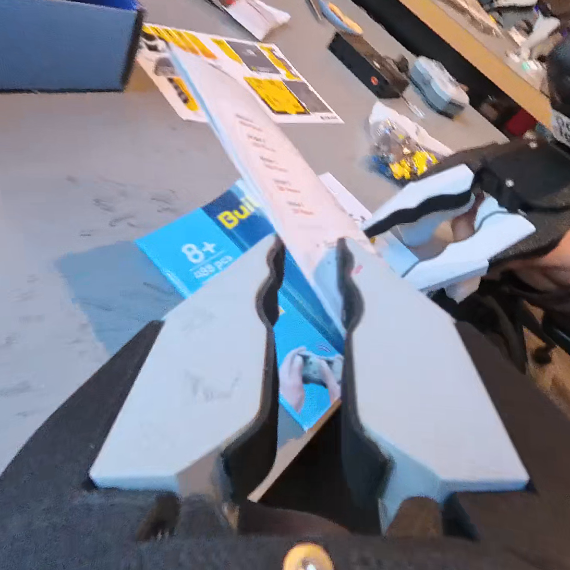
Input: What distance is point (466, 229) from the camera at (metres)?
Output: 0.323
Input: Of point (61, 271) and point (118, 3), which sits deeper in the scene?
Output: point (118, 3)
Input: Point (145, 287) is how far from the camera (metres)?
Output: 0.212
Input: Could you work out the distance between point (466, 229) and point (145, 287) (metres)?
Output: 0.244
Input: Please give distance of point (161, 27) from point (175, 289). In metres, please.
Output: 0.287
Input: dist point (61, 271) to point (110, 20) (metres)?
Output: 0.158
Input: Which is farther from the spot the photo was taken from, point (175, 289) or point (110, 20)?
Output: point (110, 20)
